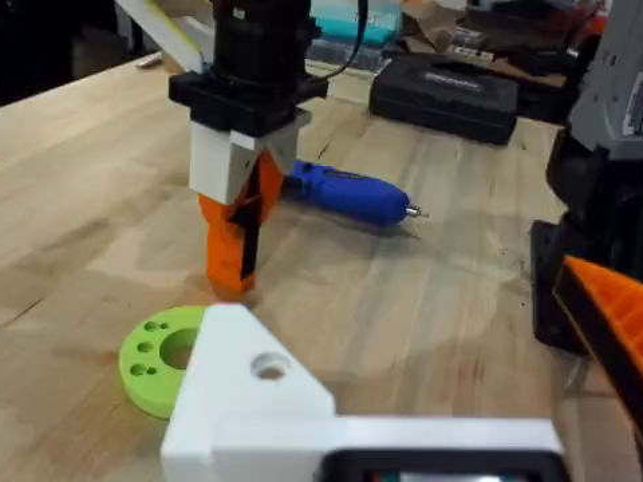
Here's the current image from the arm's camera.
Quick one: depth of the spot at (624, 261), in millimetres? roughly 390 mm
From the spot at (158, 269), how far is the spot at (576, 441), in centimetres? roughly 35.5 cm
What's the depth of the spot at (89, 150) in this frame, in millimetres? roughly 598 mm
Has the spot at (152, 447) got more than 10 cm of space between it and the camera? yes
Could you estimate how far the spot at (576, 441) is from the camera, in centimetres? roughly 33.5 cm
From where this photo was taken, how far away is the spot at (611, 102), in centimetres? roughly 33.9 cm
